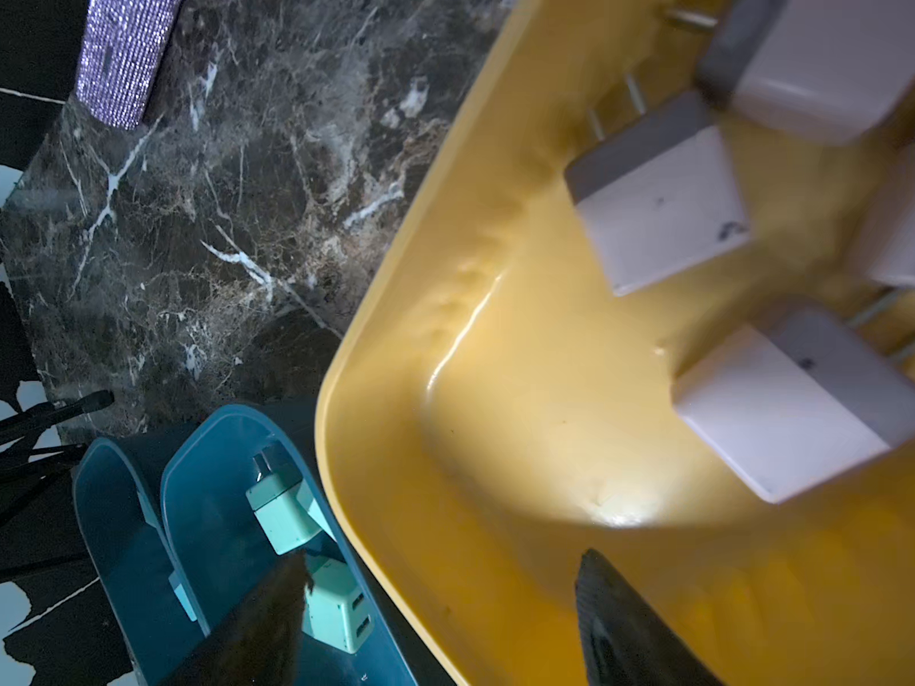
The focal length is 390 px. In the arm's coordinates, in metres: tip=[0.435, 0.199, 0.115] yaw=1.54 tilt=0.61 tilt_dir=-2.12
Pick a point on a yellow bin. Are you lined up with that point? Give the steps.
Yellow bin: pixel (514, 386)
Spot straight below the gripper: (546, 434)
Gap right in the image ≈ -0.016 m
Gap up in the image ≈ 0.020 m
Image right, in the arm's axes = (cos(yaw), sin(yaw)) = (cos(1.54), sin(1.54)) = (0.031, 1.000)
Image up, in the arm's axes = (-sin(yaw), cos(yaw)) = (-1.000, 0.031)
Move = gap right * image right + gap up * image up = -0.016 * (0.031, 1.000) + 0.020 * (-1.000, 0.031) = (-0.020, -0.015) m
New position = tip + move = (0.435, 0.199) + (-0.020, -0.015) = (0.415, 0.184) m
Length of the move = sqrt((-0.020)^2 + (-0.015)^2) = 0.025 m
Lined up (within 0.02 m)? 0.025 >= 0.02, so no
